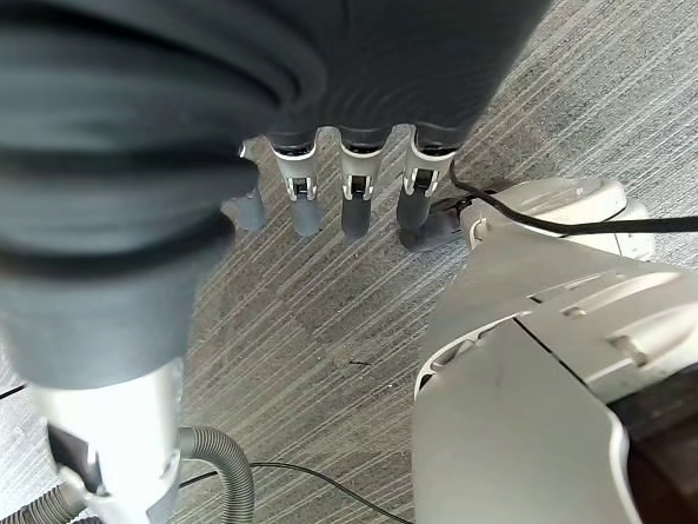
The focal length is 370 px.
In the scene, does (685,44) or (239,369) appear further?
(239,369)

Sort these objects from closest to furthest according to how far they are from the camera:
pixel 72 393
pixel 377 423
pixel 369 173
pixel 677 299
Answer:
pixel 72 393
pixel 677 299
pixel 369 173
pixel 377 423

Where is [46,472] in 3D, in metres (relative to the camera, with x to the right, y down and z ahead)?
(-0.844, 0.589, 0.963)

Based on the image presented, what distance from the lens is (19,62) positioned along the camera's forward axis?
3.7cm

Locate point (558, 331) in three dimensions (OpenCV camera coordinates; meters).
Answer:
(0.057, 0.019, 0.106)

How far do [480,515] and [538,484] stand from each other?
1.4 centimetres

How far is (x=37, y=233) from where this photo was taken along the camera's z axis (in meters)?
0.04

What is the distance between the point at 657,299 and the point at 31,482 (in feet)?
4.86

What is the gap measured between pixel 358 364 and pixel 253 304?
0.23m

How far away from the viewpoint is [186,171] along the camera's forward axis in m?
0.06

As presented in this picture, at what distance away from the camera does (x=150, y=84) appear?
0.04 metres

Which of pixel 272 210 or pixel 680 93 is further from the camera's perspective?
pixel 272 210

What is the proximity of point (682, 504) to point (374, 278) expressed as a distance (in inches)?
22.56

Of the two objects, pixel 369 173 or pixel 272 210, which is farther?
pixel 272 210

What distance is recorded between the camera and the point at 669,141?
495 millimetres

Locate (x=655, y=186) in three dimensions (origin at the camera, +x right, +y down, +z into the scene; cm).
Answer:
(39.3, -9.7, 50.8)

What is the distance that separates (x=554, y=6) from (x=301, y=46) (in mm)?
582

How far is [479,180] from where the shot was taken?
55.8 cm

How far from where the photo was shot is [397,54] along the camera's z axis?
72mm

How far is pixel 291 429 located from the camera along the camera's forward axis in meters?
0.73

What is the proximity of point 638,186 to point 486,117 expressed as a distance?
214 millimetres

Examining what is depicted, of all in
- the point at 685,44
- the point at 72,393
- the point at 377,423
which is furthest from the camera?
the point at 377,423

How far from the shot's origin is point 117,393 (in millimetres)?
63
